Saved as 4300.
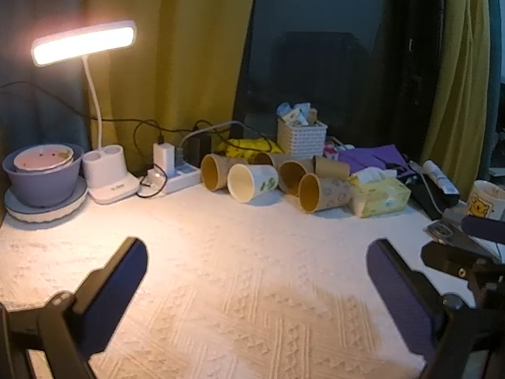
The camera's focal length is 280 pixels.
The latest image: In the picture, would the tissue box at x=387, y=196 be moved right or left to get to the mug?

right

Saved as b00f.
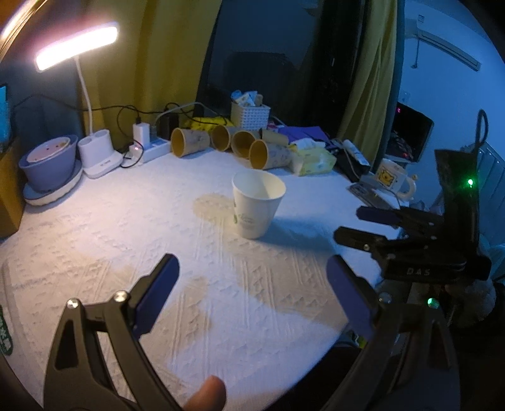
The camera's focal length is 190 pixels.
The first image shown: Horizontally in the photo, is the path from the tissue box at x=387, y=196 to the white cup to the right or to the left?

left

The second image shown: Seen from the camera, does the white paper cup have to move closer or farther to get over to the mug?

farther

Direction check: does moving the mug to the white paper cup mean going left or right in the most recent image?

left

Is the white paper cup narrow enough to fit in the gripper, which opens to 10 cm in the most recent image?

Yes

